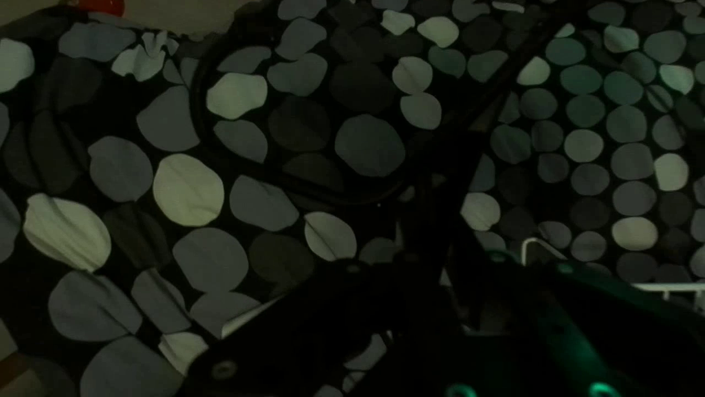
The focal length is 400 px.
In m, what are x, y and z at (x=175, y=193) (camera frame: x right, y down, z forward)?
(-0.232, -0.008, 0.523)

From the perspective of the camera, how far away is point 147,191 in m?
0.525

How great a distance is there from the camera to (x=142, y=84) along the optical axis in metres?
0.559

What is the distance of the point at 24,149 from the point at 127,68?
6.73 inches

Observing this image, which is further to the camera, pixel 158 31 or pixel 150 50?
pixel 158 31

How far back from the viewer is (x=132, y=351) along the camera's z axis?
1.782 feet

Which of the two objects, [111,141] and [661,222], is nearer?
[661,222]

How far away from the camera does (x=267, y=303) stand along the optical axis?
53.6 centimetres

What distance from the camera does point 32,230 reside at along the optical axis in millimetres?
519

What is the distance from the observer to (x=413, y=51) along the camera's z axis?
52.4 cm

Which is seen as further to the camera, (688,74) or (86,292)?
(86,292)

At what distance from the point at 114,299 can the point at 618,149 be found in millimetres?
658

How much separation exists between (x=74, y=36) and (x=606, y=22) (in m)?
0.766

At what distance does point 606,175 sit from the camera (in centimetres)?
47.9

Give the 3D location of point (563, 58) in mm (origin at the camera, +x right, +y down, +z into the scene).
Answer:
(251, -170, 487)

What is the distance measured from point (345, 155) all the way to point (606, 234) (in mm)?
333

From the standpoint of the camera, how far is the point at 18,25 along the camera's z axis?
24.98 inches

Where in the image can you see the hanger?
(309, 190)
